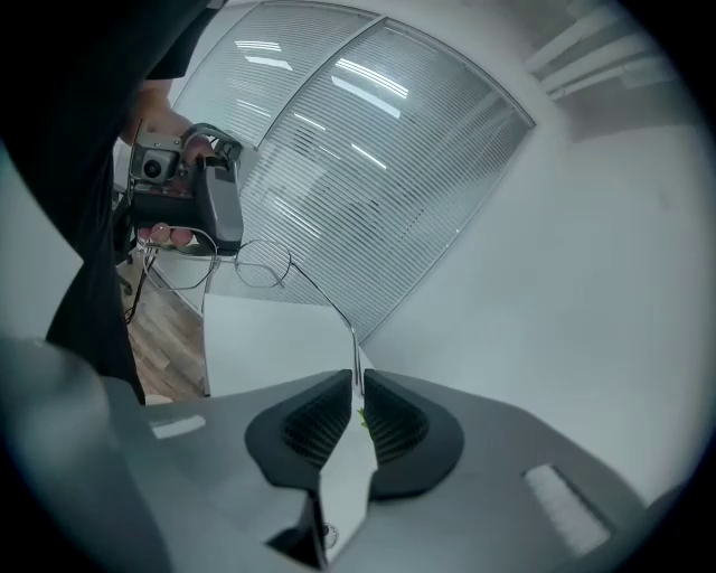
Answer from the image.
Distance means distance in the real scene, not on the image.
Operator: Give an estimate of the distance between the spot at (297, 251) and the spot at (345, 404).
Robot: About 72.6 centimeters
Operator: Give an estimate of the distance between the spot at (508, 360) and the spot at (263, 184).
Robot: About 116.4 centimeters
Operator: Give an estimate of the distance between the spot at (251, 328) and the spot at (255, 363).
Robot: About 11.5 centimeters
Operator: depth of the spot at (255, 363)
Robot: About 37.0 centimeters
Operator: closest to cam between the spot at (436, 303) and the spot at (345, 404)?
Robot: The spot at (345, 404)
